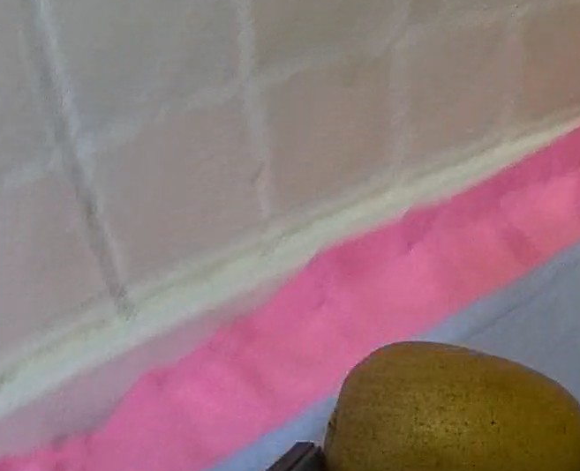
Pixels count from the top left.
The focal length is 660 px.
[request] Camera distance of the point at (41,402) in mm? Reply in plain English.
[reply] The image puts the point at (41,402) at a depth of 272 millimetres.
[request] The point at (421,154) or the point at (41,445): which one is nearer the camera? Reply in plain English.
[reply] Between the point at (41,445) and the point at (421,154), the nearer to the camera turns out to be the point at (41,445).
[request] 180 millimetres: is the point at (139,115) farther than that from the camera?
[reply] yes
[request] How much distance lies between the point at (139,115) and the point at (382,107), point to point in mm? Reply in plain English.
[reply] The segment joining the point at (139,115) and the point at (382,107) has a length of 118 millimetres.
[request] Could you figure out which of the point at (382,107) and the point at (568,433) is farther away? Reply in plain English.
[reply] Of the point at (382,107) and the point at (568,433), the more distant from the viewpoint is the point at (382,107).
